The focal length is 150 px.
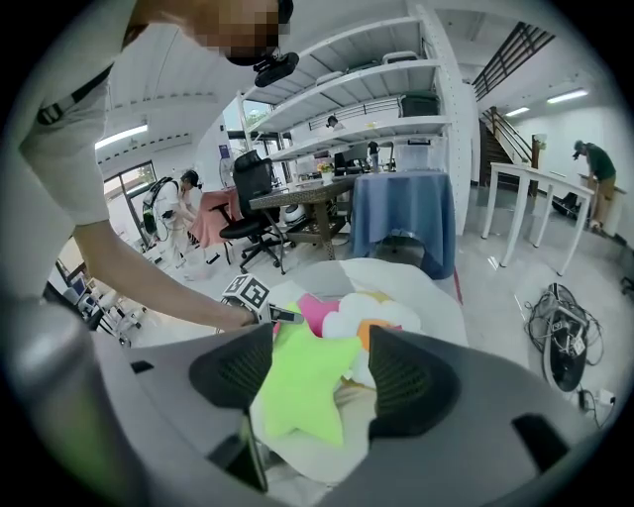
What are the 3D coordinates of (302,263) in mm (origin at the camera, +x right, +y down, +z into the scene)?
(-172, 113, 1376)

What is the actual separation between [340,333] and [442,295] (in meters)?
0.44

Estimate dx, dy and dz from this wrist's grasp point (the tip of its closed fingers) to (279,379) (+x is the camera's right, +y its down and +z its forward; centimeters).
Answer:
(-8.7, 24.1, 16.6)

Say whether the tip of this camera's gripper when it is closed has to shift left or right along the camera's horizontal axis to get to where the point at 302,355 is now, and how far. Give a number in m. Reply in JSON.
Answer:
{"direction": "left", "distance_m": 0.035}

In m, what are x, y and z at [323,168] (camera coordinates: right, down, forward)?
(0.018, -0.627, 1.041)

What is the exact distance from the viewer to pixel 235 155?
161.67 inches

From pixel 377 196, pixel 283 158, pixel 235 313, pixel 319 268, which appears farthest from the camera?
pixel 283 158

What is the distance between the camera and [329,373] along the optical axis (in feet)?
0.87

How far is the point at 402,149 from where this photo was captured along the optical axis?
92.9cm

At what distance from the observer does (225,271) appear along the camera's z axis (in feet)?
4.99

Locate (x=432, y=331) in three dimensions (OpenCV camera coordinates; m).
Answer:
(0.371, 0.266, 0.395)

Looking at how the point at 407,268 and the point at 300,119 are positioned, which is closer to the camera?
the point at 407,268

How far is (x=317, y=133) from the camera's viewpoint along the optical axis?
5.80 m

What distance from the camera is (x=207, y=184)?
3372 mm

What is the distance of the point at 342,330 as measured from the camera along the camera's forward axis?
0.40 metres

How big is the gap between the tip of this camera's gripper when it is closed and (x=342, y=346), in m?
0.27

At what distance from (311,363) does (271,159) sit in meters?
1.78

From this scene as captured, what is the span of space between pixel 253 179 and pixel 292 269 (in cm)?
107.2

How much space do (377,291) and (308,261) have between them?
32.99 inches

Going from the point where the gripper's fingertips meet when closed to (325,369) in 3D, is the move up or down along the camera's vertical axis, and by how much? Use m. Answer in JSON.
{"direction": "down", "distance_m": 0.199}

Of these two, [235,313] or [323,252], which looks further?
[323,252]

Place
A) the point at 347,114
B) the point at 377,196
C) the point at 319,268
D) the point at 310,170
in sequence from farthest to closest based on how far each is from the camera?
the point at 347,114 → the point at 310,170 → the point at 319,268 → the point at 377,196

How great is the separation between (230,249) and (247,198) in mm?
970

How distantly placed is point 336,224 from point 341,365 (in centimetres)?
95.9

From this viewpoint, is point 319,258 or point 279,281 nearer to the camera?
point 279,281

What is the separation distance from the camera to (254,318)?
0.941ft

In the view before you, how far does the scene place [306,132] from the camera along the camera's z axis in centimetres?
600.0
